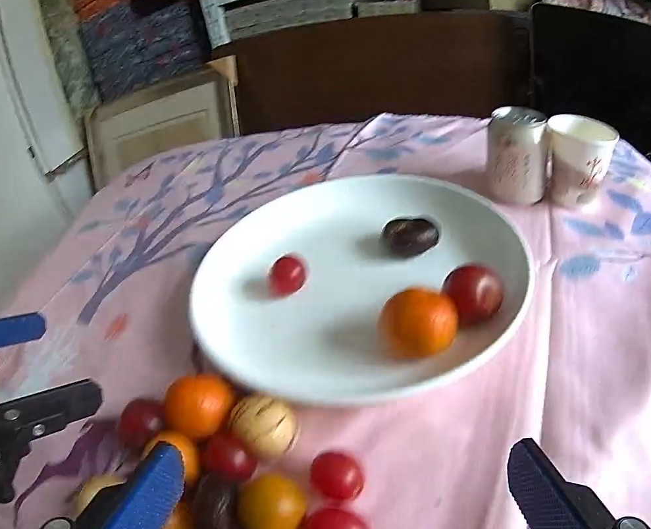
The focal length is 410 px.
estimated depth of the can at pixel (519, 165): 355 millimeters
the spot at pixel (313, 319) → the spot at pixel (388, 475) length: 132 millimeters
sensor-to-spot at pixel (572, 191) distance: 346 millimeters
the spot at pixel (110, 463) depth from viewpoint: 234 millimeters
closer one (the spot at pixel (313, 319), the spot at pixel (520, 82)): The spot at pixel (313, 319)
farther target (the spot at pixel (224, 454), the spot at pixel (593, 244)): The spot at pixel (593, 244)
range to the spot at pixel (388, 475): 200 millimeters
